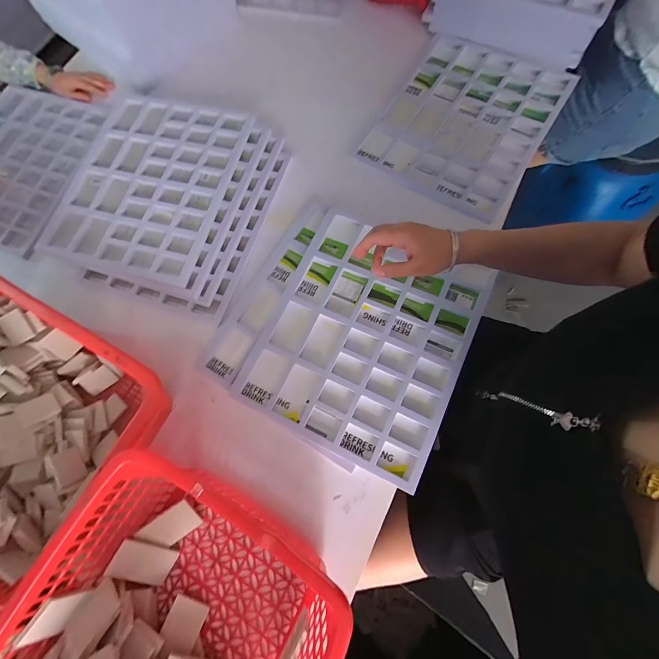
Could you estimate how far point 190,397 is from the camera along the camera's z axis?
0.588 meters

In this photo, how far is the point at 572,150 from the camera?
2.714 ft

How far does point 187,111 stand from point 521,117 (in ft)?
2.419

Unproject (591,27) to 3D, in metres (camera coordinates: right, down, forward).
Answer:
(0.504, -0.581, 0.602)

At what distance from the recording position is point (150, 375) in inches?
18.52

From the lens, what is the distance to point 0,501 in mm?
470

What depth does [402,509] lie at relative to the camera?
537 millimetres

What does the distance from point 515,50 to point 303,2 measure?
1.808 ft

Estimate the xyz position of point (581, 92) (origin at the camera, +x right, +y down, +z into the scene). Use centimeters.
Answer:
(56.5, -53.2, 70.2)

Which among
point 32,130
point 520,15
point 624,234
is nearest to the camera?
point 624,234

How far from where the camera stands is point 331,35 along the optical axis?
0.799 m

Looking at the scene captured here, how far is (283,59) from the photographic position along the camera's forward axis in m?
0.869

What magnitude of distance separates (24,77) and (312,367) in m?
1.003

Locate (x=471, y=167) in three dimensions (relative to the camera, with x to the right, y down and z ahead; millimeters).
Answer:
(294, -335, 647)

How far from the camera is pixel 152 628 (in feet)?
1.568

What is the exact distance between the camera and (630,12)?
0.584 m

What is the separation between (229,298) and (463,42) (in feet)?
2.599

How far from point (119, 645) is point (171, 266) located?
0.587 metres

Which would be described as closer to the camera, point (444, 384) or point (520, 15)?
point (444, 384)

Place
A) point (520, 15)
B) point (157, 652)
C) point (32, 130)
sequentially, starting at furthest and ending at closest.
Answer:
point (32, 130) → point (520, 15) → point (157, 652)

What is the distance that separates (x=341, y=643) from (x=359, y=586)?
0.231 metres

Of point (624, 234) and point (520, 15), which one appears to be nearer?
point (624, 234)

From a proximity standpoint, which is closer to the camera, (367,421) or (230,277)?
(367,421)
